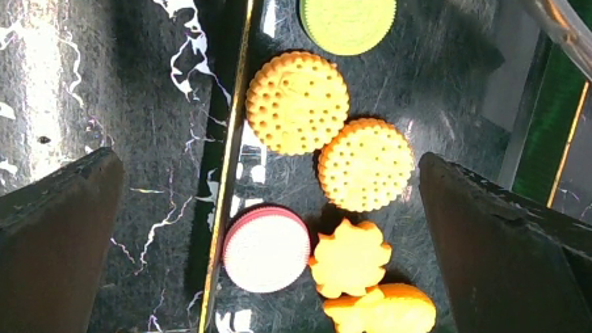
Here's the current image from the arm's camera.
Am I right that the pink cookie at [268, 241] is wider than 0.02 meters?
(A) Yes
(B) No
A
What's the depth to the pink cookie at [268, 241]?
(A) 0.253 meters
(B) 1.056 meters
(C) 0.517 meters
A
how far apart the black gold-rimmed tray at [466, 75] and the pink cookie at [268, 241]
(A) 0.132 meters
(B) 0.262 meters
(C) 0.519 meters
A
